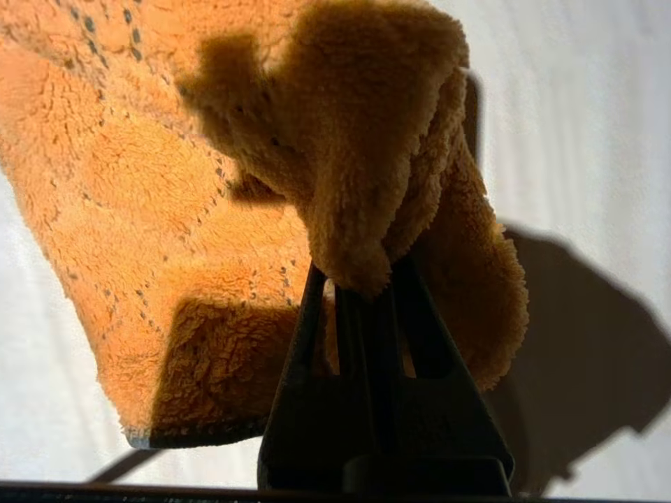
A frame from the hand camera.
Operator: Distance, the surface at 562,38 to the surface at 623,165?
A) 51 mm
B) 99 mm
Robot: A)
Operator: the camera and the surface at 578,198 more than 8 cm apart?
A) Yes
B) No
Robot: A)
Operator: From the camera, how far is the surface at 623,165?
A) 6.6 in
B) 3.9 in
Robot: A)
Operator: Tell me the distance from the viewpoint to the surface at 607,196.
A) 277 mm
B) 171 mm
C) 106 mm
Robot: B)
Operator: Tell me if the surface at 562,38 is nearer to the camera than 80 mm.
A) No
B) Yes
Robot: A)
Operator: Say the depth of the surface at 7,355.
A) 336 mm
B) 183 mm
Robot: B)
